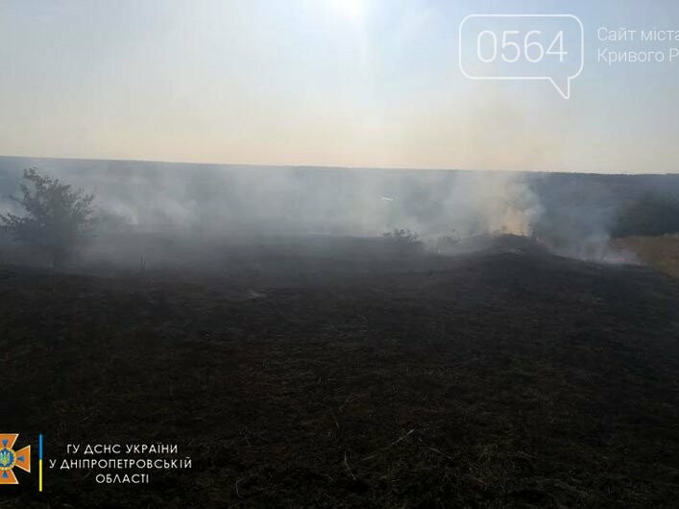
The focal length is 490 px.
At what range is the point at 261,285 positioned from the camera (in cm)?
1728

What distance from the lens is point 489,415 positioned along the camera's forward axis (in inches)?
306

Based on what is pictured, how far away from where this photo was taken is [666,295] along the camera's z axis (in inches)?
698

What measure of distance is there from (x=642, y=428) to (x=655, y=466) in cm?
126

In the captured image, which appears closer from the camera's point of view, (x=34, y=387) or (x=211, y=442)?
(x=211, y=442)

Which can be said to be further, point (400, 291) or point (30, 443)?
point (400, 291)

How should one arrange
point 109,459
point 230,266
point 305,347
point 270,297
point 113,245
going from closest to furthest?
point 109,459, point 305,347, point 270,297, point 230,266, point 113,245

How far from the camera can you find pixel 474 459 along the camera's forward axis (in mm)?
6365

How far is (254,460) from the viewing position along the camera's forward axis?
627 cm

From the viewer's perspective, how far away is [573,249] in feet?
115

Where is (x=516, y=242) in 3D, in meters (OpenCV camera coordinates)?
(10.97, -0.74, 30.53)

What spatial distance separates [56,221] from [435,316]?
15.6 m

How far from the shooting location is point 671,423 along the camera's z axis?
26.0ft

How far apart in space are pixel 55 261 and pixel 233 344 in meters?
13.9

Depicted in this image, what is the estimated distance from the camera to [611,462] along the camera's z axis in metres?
6.53

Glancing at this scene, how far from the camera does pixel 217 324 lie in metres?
12.2

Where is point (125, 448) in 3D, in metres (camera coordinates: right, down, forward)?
(-2.82, 2.56, 6.45)

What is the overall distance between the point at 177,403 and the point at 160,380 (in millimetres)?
1061

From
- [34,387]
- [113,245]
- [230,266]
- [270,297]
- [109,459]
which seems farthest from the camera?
[113,245]

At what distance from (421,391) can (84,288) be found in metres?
10.3

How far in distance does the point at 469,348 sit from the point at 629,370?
3271 mm

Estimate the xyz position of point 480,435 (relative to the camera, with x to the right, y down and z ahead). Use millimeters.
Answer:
(2031, 2606, 7074)

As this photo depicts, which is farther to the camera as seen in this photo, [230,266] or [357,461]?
[230,266]
